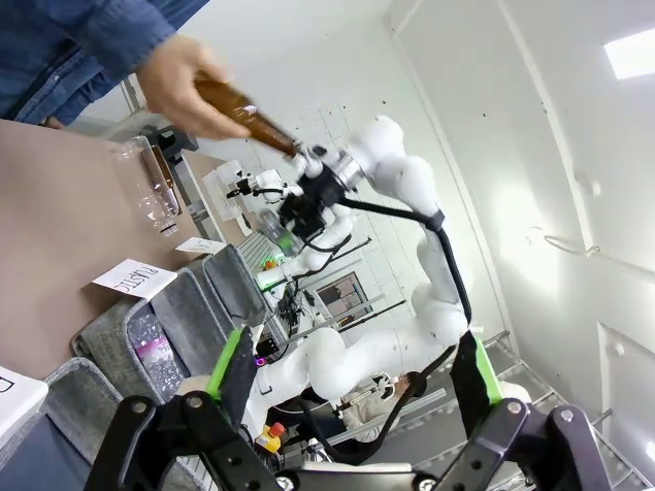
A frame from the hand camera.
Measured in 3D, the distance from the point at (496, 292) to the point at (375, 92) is 2.64 m.
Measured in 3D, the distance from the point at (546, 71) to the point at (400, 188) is 2.06 m.
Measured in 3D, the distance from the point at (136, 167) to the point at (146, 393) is 0.62 m.
